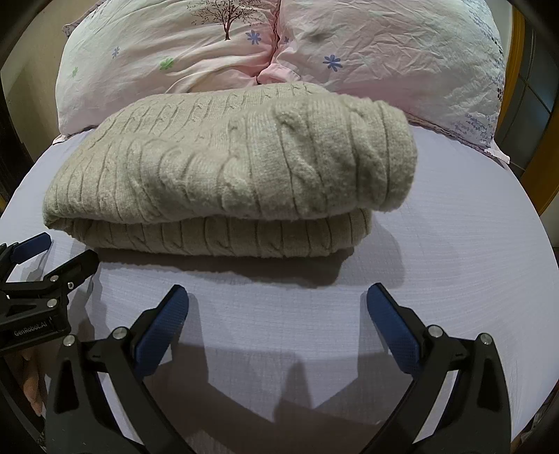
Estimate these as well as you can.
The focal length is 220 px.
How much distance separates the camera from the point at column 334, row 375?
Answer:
8.1 cm
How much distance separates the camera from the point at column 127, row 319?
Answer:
9.8 cm
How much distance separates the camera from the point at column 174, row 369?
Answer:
8.4 cm
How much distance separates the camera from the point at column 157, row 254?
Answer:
12.3 cm
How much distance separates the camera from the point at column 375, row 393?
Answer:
7.5 cm
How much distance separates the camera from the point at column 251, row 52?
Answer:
20.8 cm
